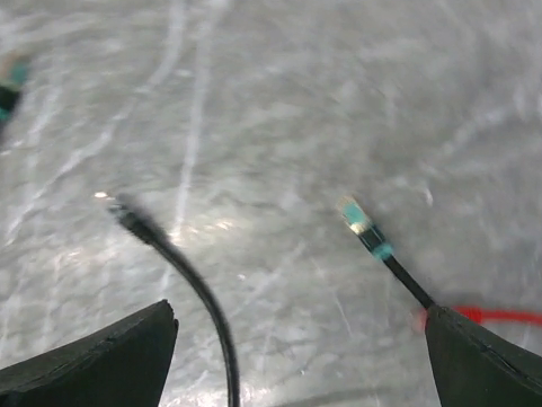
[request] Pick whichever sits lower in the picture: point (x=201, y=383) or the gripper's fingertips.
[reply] Point (x=201, y=383) is lower in the picture.
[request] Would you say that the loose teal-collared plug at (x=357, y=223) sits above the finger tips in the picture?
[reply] Yes.
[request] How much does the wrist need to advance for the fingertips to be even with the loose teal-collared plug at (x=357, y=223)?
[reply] 114mm or so.
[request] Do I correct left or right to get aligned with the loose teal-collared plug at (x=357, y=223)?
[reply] Hmm, right.
